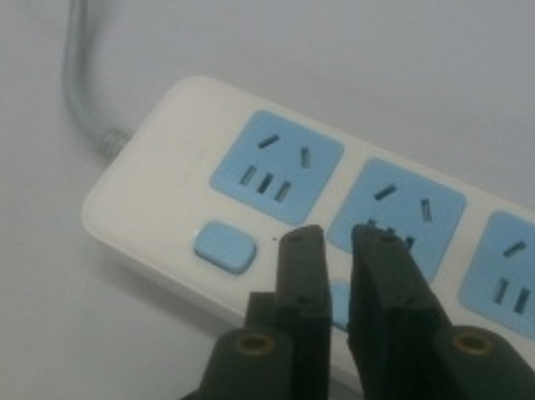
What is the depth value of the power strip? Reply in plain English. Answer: The depth is 0.157 m.
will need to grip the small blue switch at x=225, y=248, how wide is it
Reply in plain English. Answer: I'd say 0.013 m.
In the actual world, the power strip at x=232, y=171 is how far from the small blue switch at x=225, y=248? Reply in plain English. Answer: Approximately 0.027 m.
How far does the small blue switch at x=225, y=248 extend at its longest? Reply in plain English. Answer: It comes to about 0.019 m.
